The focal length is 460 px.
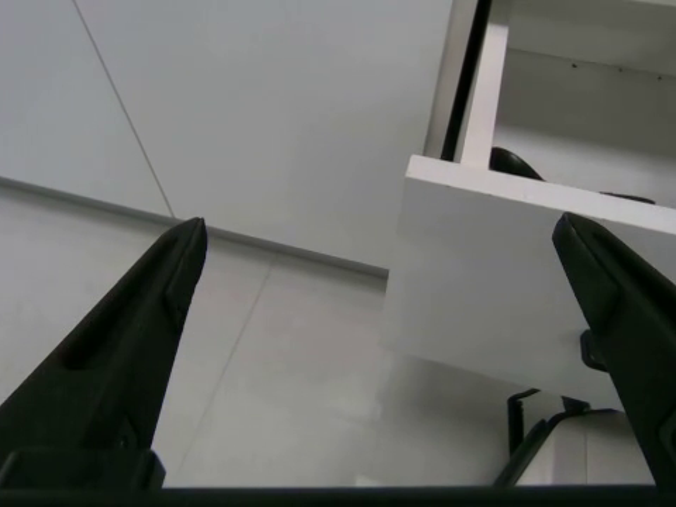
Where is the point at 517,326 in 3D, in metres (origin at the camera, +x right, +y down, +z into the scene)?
(0.110, 0.044, 0.279)

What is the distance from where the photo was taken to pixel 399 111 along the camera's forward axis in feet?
1.455

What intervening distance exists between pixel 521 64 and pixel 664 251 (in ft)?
1.427

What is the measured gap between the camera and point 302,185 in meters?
0.546

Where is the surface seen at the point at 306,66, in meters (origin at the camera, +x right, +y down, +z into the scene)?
(-0.029, -0.174, 0.432)

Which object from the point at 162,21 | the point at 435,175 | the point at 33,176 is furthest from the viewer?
the point at 33,176

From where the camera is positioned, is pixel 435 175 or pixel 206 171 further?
pixel 206 171

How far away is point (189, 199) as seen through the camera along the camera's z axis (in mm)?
614

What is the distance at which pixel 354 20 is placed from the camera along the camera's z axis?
38.9 cm

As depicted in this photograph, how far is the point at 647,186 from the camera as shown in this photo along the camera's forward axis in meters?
0.448

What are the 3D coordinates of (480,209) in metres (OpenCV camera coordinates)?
(0.064, -0.020, 0.205)

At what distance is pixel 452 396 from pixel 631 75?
0.488 m

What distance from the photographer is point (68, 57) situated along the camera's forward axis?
0.490 metres

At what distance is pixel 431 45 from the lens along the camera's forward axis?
1.273ft

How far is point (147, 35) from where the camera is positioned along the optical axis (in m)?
0.448

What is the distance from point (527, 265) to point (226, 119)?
37.8cm

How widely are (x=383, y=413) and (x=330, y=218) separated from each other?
0.306 meters

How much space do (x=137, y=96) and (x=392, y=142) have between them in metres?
0.282

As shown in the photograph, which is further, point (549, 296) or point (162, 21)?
point (162, 21)

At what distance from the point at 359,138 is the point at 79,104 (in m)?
0.330

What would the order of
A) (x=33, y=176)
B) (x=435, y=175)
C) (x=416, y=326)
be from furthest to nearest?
(x=33, y=176) > (x=416, y=326) > (x=435, y=175)

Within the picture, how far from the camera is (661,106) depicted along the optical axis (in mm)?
506

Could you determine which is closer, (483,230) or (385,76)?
(483,230)
